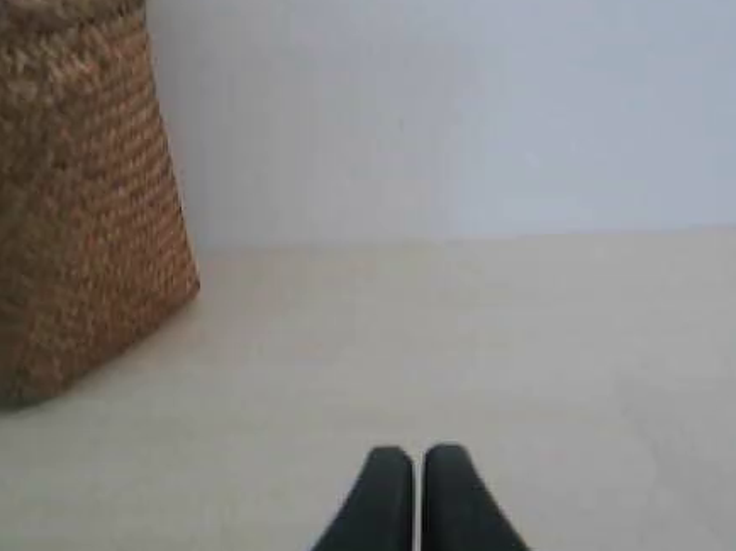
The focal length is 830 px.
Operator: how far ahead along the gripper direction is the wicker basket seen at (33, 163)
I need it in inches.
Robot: 13.1 in
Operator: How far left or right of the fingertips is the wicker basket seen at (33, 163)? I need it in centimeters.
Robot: left: 20.2 cm
